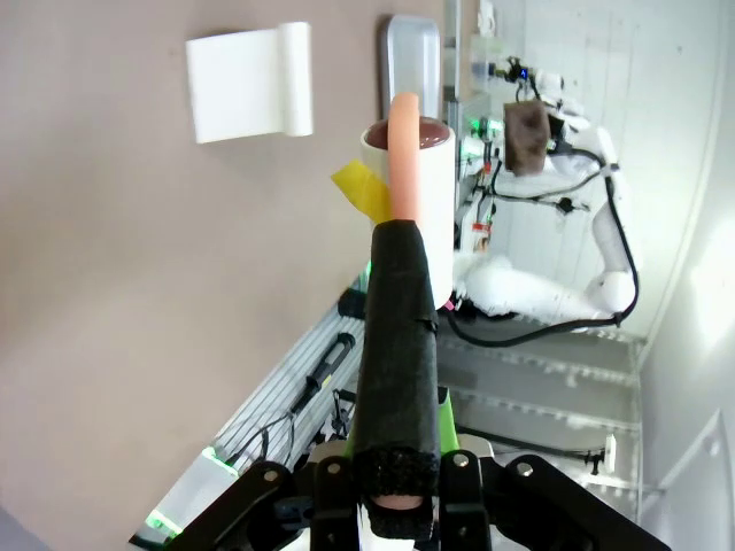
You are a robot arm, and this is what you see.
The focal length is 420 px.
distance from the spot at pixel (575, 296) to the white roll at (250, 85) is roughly 0.89 m
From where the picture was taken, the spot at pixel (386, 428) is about 0.09 m away.
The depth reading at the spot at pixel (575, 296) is 0.95 m.
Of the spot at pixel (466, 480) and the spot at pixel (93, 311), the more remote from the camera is the spot at pixel (93, 311).
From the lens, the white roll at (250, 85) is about 0.35 m away.
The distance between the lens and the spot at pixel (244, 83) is 0.34 m.
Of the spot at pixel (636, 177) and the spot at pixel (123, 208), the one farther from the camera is the spot at pixel (636, 177).
